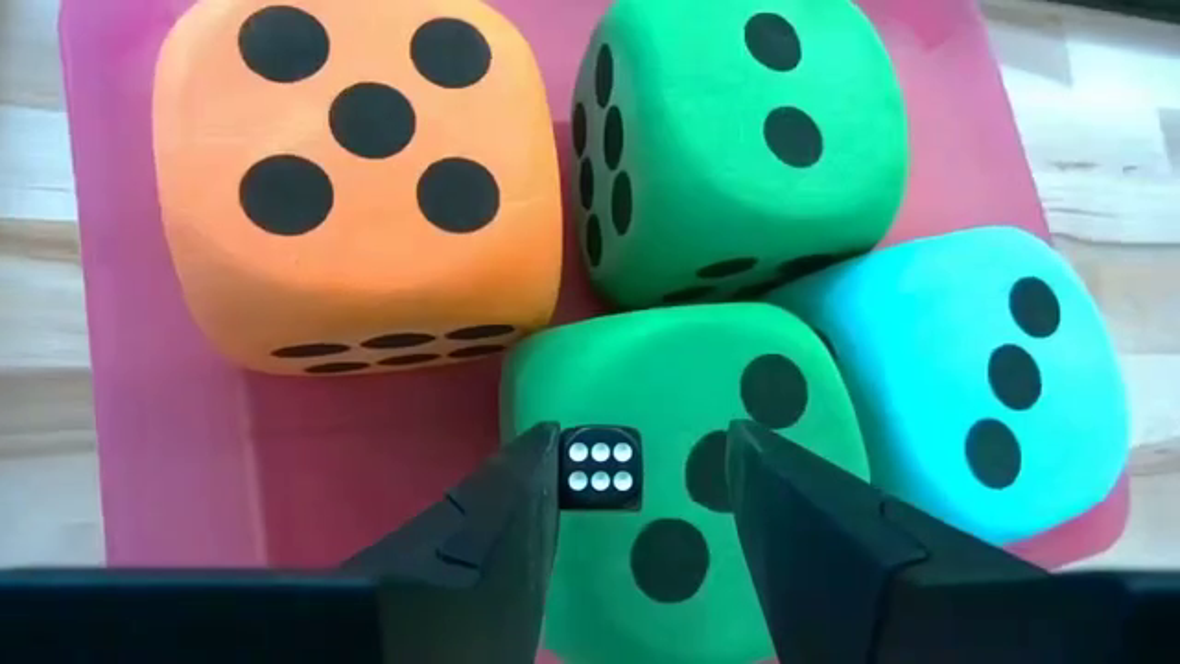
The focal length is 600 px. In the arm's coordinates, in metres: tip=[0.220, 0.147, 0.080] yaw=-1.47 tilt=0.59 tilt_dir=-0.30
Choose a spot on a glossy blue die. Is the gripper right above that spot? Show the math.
Glossy blue die: pixel (955, 320)
Spot straight below the gripper: (650, 441)
Offset right in the image ≈ 0.089 m
Offset up in the image ≈ 0.031 m
Image right, in the arm's axes = (cos(yaw), sin(yaw)) = (cos(-1.47), sin(-1.47)) = (0.101, -0.995)
Image up, in the arm's axes = (-sin(yaw), cos(yaw)) = (0.995, 0.101)
Move = offset right × image right + offset up × image up = 0.089 × (0.101, -0.995) + 0.031 × (0.995, 0.101) = (0.040, -0.085) m
Target = tip + move = (0.220, 0.147) + (0.040, -0.085) = (0.260, 0.062) m
Length of the move = √(0.040² + (-0.085)²) = 0.094 m
Lined up (within 0.02 m)? 0.094 ≥ 0.02, so no
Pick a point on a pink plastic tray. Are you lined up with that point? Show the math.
Pink plastic tray: pixel (268, 469)
Spot straight below the gripper: (650, 441)
Offset right in the image ≈ -0.088 m
Offset up in the image ≈ -0.006 m
Image right, in the arm's axes = (cos(yaw), sin(yaw)) = (cos(-1.47), sin(-1.47)) = (0.101, -0.995)
Image up, in the arm's axes = (-sin(yaw), cos(yaw)) = (0.995, 0.101)
Move = offset right × image right + offset up × image up = -0.088 × (0.101, -0.995) + (-0.006) × (0.995, 0.101) = (-0.015, 0.087) m
Target = tip + move = (0.220, 0.147) + (-0.015, 0.087) = (0.205, 0.234) m
Length of the move = √((-0.015)² + 0.087²) = 0.088 m
Lined up (within 0.02 m)? 0.088 ≥ 0.02, so no
